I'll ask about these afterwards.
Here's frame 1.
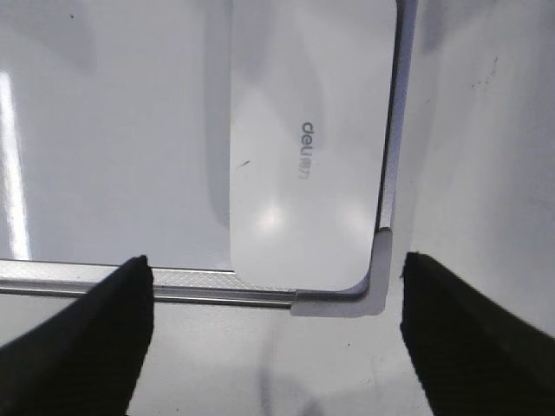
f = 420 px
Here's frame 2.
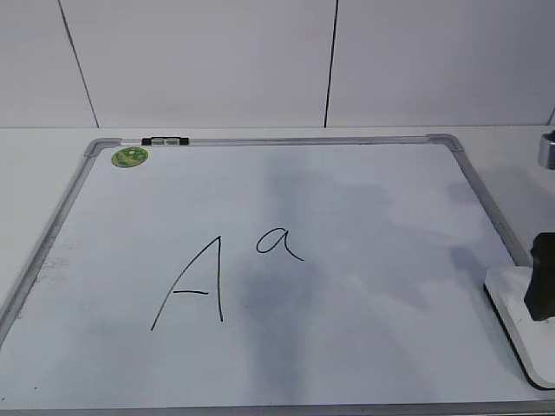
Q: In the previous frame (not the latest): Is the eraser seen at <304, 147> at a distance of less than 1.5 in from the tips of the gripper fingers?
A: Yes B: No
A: B: No
